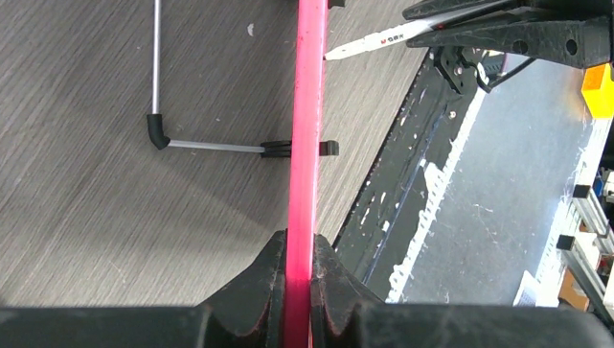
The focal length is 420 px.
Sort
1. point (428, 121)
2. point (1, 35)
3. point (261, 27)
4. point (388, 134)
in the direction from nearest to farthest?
1. point (1, 35)
2. point (261, 27)
3. point (388, 134)
4. point (428, 121)

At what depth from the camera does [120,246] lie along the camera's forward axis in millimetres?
293

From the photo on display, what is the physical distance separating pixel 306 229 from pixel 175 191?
238mm

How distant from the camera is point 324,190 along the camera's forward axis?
0.413 meters

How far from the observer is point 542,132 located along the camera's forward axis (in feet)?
2.341

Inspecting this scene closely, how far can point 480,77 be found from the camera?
1.873 ft

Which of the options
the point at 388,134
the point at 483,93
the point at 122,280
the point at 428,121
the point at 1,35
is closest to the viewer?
the point at 1,35

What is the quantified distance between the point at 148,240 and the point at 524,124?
606 mm

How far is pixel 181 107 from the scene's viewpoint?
0.318m

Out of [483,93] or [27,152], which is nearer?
[27,152]

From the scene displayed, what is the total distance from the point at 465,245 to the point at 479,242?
3.8 centimetres

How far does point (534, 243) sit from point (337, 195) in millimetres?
484

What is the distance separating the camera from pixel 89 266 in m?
0.281

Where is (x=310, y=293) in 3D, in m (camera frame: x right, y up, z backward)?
(0.001, -0.025, -0.087)

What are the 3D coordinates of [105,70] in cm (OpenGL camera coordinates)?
(-13.8, 7.1, -28.4)

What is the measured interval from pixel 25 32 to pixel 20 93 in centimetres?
3.8

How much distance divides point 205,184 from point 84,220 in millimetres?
91

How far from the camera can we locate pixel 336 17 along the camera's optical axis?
1.356 feet

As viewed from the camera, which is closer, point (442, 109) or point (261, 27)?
point (261, 27)

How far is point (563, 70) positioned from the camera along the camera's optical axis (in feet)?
2.474

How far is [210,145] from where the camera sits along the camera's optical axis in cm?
33.2

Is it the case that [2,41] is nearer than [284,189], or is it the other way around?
[2,41]

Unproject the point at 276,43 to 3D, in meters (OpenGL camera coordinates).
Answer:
(-0.027, 0.115, -0.370)
